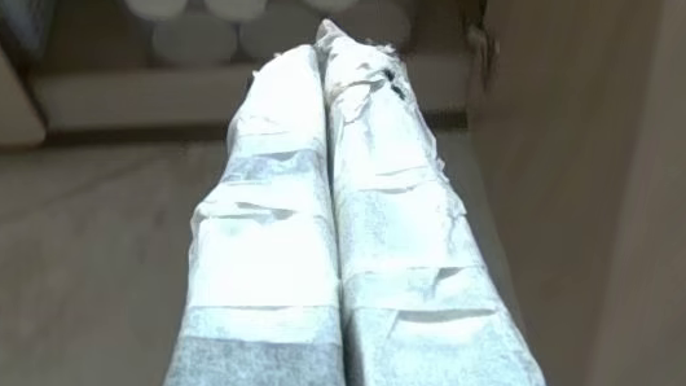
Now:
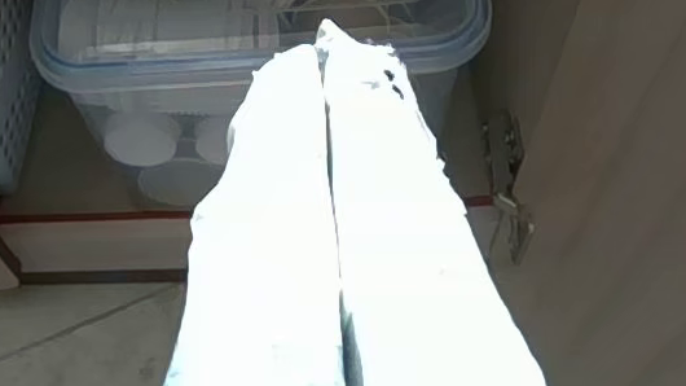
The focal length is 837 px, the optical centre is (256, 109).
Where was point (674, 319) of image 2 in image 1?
[600, 43]
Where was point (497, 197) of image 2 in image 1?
[469, 33]
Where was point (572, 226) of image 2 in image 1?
[528, 21]
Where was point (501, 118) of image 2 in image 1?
out of view
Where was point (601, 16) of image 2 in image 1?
out of view
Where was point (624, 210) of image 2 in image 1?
out of view
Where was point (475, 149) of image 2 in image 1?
out of view
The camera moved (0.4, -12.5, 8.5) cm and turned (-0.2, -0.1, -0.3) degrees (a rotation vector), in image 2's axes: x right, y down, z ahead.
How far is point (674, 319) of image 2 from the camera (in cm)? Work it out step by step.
In image 1: (600, 43)
Lens distortion: small
Without the rotation = (600, 43) rotated by (0.2, 0.1, 0.3) degrees = (602, 42)
Parallax in y = 42 - 319 = -277 px
Pixels from centre = 42 - 109 = -67 px
Depth = (focal length * move down - pixels from centre * move ahead) / parallax = (837 * (-12.5) - (-67) * 8.5) / (-277) = (-10462.5 - (-569.5)) / (-277) = -9893 / (-277) = 35.7 cm
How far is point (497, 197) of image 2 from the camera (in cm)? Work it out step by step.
In image 1: (469, 33)
Lens distortion: small
Without the rotation = (469, 33) rotated by (0.2, 0.1, 0.3) degrees = (471, 31)
Parallax in y = 31 - 197 = -166 px
Pixels from centre = 31 - 109 = -78 px
Depth = (focal length * move down - pixels from centre * move ahead) / parallax = (837 * (-12.5) - (-78) * 8.5) / (-166) = (-10462.5 - (-663)) / (-166) = -9799.5 / (-166) = 59.0 cm
